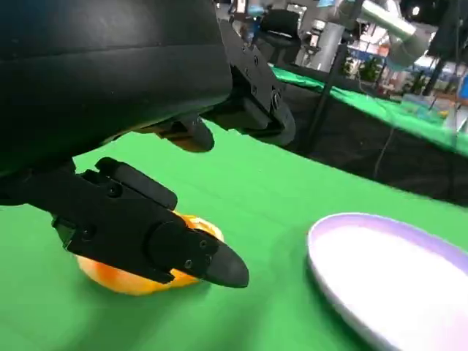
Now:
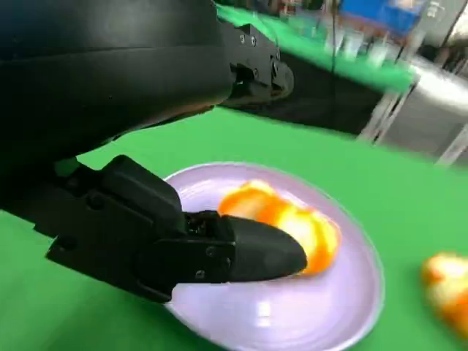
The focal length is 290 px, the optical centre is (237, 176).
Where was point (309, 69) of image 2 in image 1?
[426, 148]
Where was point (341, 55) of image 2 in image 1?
[462, 136]
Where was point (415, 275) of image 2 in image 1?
out of view
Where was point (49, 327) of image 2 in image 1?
[252, 309]
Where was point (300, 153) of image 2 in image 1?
[433, 222]
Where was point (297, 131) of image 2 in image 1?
[425, 201]
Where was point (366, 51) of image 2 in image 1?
out of view
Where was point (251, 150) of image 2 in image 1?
[383, 211]
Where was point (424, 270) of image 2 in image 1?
out of view
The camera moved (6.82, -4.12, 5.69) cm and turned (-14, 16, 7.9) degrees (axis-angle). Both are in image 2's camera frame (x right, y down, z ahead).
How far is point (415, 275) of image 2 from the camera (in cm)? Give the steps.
Match in image 1: out of view, so can't triangulate
Depth ≈ 27.2 cm
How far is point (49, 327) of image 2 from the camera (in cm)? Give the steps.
Match in image 1: (252, 309)
Lens distortion: small
Corrected for the turn = (252, 309) rotated by (14, -16, -7.9) degrees = (184, 234)
Shift in x = 184 - 49 = 135 px
Pixels from centre = 184 - 237 = -53 px
Depth = (focal length × move right - pixels from centre × move ahead) / shift = (290 × 6.82 - (-53) × 5.69) / 135 = (1977.8 - (-301.57)) / 135 = 2279.37 / 135 = 16.9 cm
